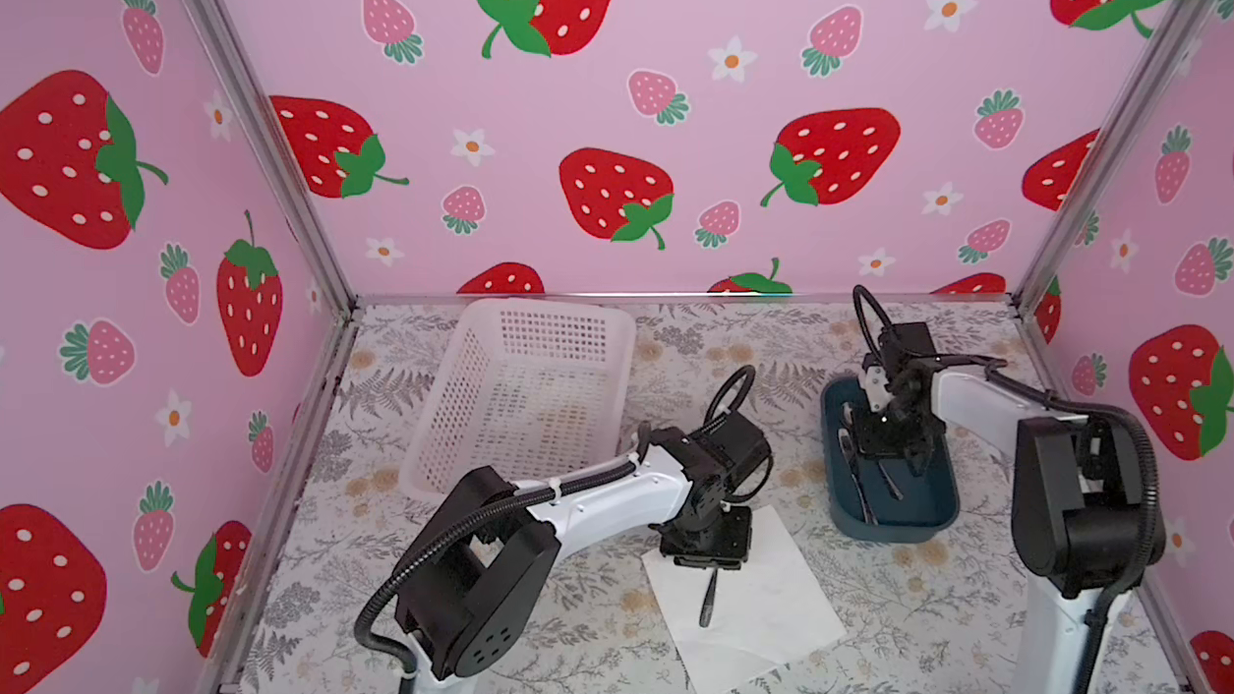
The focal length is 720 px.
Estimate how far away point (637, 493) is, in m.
0.614
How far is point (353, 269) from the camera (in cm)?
123.0
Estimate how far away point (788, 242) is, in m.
1.197
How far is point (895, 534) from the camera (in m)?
0.969
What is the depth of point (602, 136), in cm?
104.9
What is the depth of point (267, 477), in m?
1.052
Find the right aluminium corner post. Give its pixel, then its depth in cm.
(1125, 160), 103.9 cm
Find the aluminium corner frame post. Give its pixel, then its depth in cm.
(277, 114), 100.8 cm
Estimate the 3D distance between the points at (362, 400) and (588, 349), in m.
0.358
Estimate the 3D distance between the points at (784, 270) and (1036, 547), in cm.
73.6
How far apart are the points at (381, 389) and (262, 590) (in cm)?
32.9
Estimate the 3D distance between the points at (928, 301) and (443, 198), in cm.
83.8
